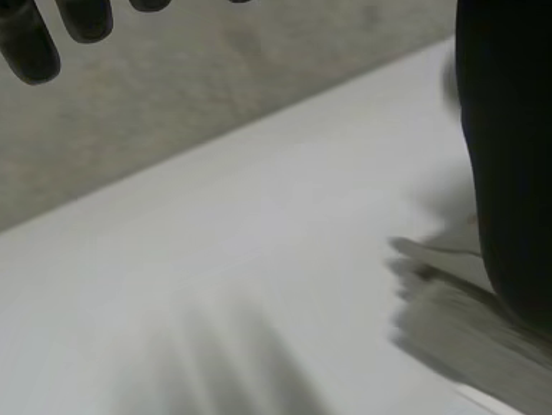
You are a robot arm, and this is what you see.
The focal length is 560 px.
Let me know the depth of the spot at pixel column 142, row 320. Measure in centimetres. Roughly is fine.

37 centimetres

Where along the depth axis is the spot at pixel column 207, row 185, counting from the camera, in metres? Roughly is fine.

0.58 metres

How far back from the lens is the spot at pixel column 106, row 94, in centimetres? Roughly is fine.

68 centimetres

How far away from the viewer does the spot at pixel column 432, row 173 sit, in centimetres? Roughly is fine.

44 centimetres

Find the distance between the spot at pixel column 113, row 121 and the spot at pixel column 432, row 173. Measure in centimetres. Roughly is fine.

41 centimetres

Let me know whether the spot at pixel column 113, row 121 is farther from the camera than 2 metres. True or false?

false

